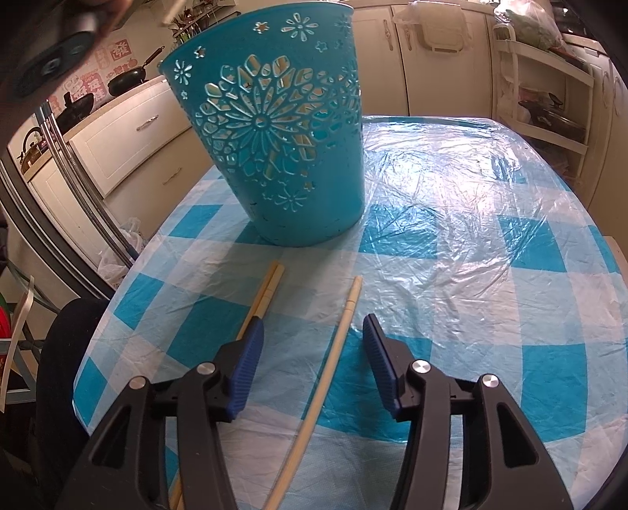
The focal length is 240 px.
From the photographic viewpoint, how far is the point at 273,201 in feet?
0.490

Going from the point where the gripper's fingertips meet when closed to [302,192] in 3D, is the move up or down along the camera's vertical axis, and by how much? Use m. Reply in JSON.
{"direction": "up", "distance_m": 0.079}

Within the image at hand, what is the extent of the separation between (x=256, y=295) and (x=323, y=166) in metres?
0.094

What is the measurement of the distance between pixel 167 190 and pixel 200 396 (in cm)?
128.5

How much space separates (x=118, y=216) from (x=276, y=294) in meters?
1.096

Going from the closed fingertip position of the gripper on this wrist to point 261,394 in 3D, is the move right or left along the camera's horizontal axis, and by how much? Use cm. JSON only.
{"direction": "left", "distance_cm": 2.9}

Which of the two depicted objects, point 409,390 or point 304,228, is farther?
point 304,228

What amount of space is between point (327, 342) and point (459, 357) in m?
0.072

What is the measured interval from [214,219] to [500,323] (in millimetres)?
264

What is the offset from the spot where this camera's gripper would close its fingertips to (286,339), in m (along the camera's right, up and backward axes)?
(-0.017, -0.008, -0.004)

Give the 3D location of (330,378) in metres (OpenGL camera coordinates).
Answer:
(0.008, -0.058, -0.112)

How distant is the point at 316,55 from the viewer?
3.32 inches

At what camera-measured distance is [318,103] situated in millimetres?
105

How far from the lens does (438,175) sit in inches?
7.94

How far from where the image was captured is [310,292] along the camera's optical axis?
0.152 meters

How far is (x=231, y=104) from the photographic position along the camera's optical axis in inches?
3.78

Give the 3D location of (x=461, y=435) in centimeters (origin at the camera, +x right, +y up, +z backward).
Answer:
(6.7, -7.9, -7.3)

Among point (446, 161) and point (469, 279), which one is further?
point (446, 161)

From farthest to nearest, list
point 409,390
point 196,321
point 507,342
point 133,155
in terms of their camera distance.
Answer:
point 133,155 > point 196,321 > point 507,342 > point 409,390

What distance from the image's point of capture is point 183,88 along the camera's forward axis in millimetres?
91

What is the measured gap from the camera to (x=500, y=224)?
145 millimetres

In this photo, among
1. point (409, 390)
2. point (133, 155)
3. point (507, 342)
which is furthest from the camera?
point (133, 155)

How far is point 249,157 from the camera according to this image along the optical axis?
0.123m

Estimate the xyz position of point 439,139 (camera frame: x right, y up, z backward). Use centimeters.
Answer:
(16.0, 15.7, -24.9)

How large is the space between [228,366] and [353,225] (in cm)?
13.9

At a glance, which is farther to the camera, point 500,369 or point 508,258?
point 508,258

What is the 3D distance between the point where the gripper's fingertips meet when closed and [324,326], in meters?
0.006
